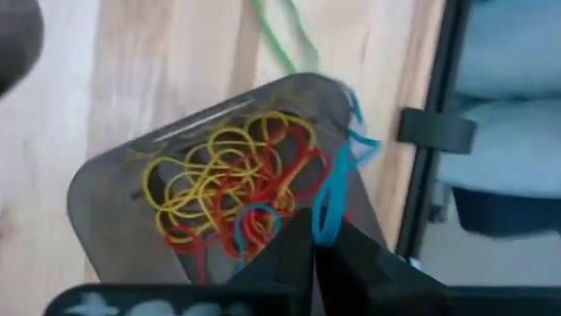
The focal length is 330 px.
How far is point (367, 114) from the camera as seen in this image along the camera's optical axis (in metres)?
0.24

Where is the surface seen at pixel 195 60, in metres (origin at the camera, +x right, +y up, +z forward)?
(-0.057, 0.066, 0.226)

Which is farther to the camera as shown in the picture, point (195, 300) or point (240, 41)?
point (240, 41)

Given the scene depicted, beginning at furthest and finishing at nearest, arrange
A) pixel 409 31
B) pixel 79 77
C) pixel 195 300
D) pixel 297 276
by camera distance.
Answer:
pixel 409 31 → pixel 79 77 → pixel 297 276 → pixel 195 300

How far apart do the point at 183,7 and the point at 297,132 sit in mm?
112

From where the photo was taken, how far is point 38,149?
220 millimetres

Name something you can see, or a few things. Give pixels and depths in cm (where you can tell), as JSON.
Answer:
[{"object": "blue band", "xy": [327, 218]}, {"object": "bin", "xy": [109, 181], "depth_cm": 22.5}]

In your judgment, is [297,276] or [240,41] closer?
[297,276]

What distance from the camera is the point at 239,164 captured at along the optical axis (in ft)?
0.75

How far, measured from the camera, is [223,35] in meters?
0.23

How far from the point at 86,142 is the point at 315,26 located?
174 millimetres

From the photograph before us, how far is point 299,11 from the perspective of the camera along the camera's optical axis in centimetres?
23.1

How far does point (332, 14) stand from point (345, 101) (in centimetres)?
6.1

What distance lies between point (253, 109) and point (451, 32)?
158 millimetres

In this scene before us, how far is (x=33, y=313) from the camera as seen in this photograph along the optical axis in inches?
8.93

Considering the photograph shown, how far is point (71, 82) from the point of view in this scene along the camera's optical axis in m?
0.22

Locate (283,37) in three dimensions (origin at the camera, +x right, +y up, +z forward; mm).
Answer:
(2, 83, 231)

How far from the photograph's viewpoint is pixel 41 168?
8.69 inches
